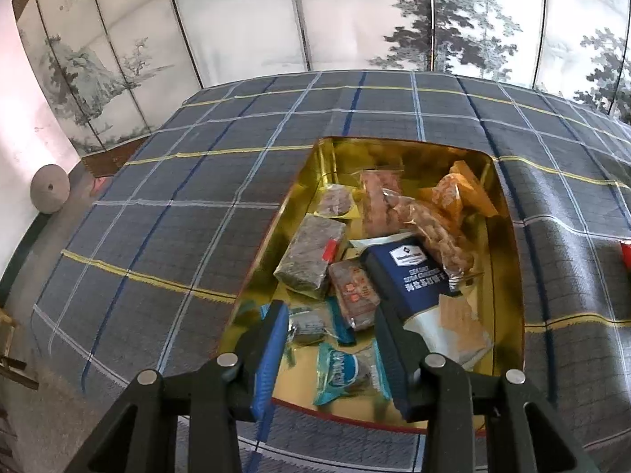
Q: Reading this photo left to right like a line of text, which comes first, the navy packet at (407, 279) or the brown block at (311, 256)?
A: the brown block
Q: Which direction would be a mistaken instruction for sliding from the navy packet at (407, 279) over to the brown block at (311, 256) in this image, right or left?
A: right
